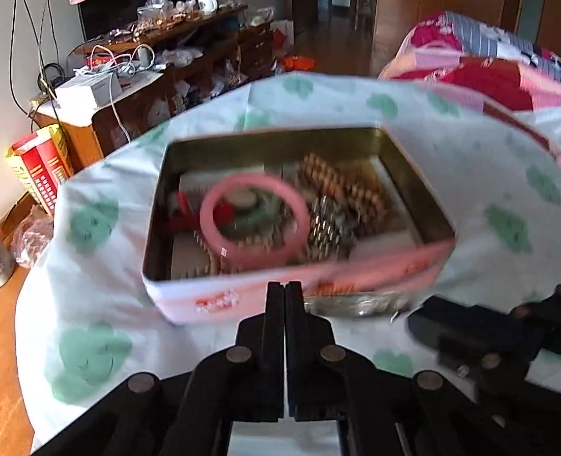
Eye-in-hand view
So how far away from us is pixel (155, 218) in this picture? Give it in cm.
Pixel (155, 218) sits about 19.4cm away.
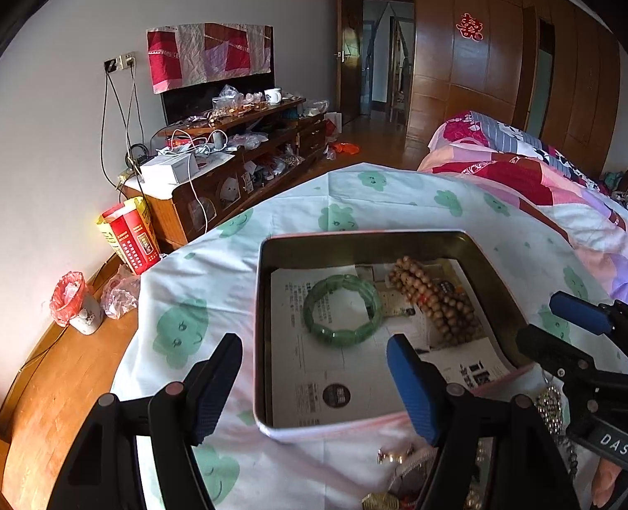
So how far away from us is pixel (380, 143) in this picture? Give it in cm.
Pixel (380, 143) sits about 251.2cm away.
